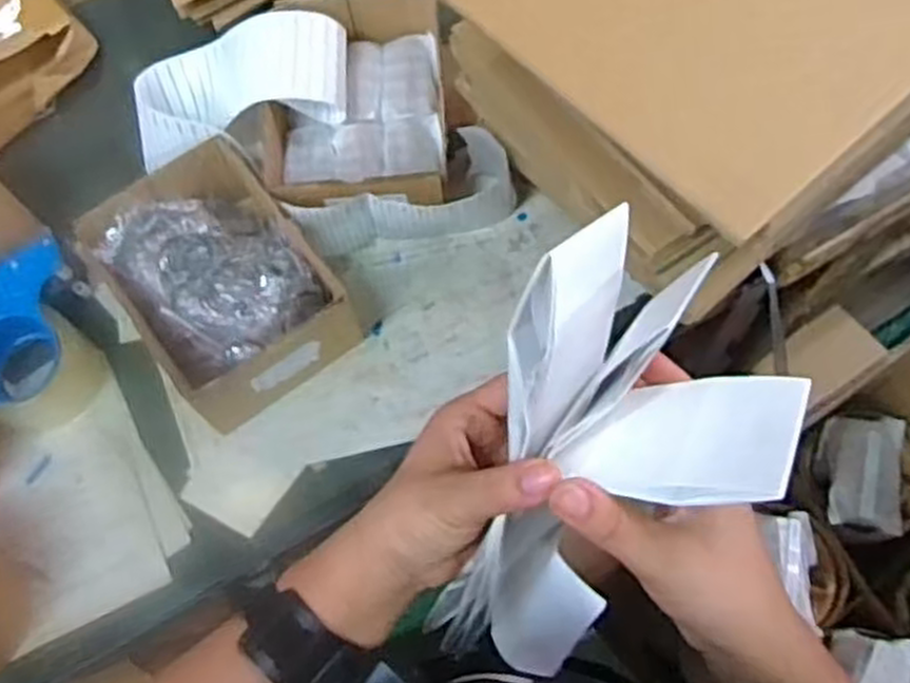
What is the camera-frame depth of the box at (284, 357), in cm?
72.2
